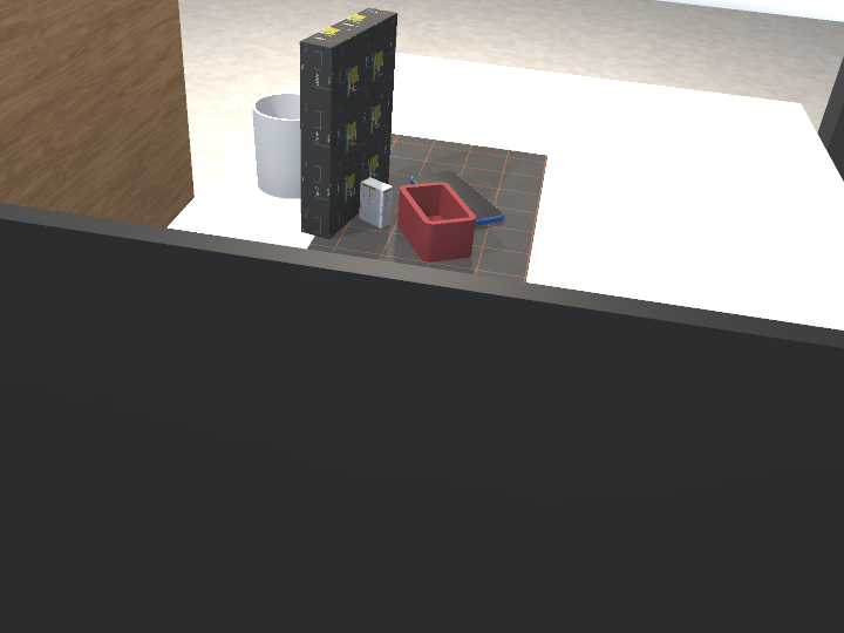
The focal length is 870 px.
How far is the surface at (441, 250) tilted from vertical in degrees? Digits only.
0

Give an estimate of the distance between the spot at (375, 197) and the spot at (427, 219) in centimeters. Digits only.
9.5

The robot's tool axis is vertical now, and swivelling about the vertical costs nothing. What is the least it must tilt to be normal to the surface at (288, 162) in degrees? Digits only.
88

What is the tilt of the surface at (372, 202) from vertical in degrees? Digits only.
0

